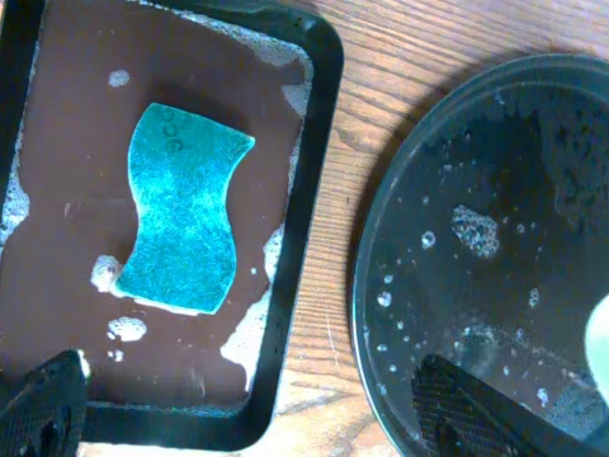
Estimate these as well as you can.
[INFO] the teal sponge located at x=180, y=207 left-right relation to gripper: Left.
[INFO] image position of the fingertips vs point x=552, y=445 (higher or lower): Higher.
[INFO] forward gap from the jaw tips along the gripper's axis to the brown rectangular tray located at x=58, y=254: 15.2 cm.
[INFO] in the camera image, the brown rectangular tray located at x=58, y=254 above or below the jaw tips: Above.
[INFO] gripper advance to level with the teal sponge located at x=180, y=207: 15.7 cm.
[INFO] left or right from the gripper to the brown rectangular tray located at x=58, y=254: Left.
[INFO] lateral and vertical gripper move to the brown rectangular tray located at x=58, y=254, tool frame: Left: 11.9 cm, down: 5.5 cm.
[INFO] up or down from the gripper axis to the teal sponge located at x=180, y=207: Down.
